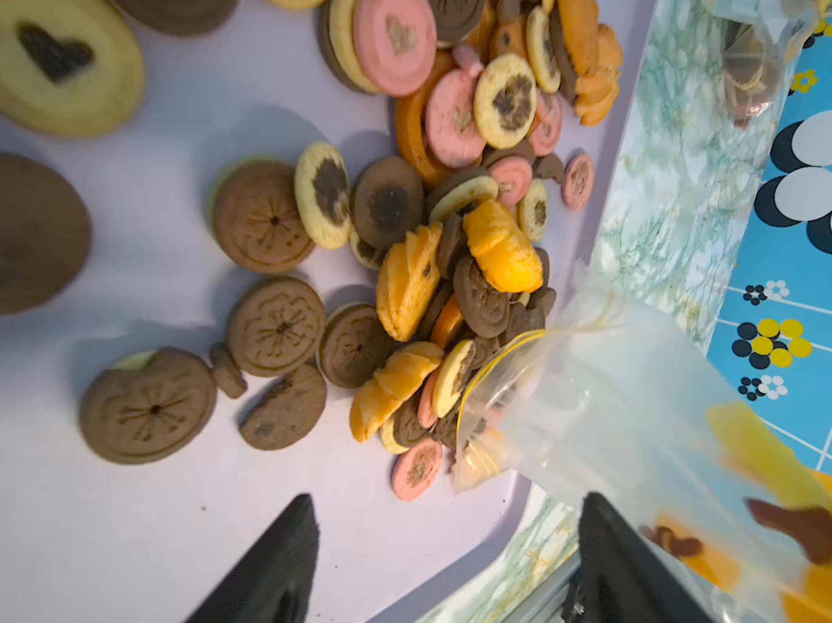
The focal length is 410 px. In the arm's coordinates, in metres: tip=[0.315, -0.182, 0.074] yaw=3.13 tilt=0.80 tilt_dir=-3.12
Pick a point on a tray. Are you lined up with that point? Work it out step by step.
Tray: pixel (53, 557)
Spot straight below the gripper: (351, 432)
Offset right in the image ~ -0.066 m
Offset up in the image ~ -0.007 m
Image right, in the arm's axes = (cos(yaw), sin(yaw)) = (cos(3.13), sin(3.13)) = (-1.000, 0.012)
Image up, in the arm's axes = (-sin(yaw), cos(yaw)) = (-0.012, -1.000)
Move = offset right * image right + offset up * image up = -0.066 * (-1.000, 0.012) + (-0.007) * (-0.012, -1.000) = (0.066, 0.006) m
Target = tip + move = (0.315, -0.182) + (0.066, 0.006) = (0.381, -0.176) m
Length of the move = sqrt(0.066**2 + 0.006**2) = 0.066 m
Lined up (within 0.02 m)? 0.066 >= 0.02, so no
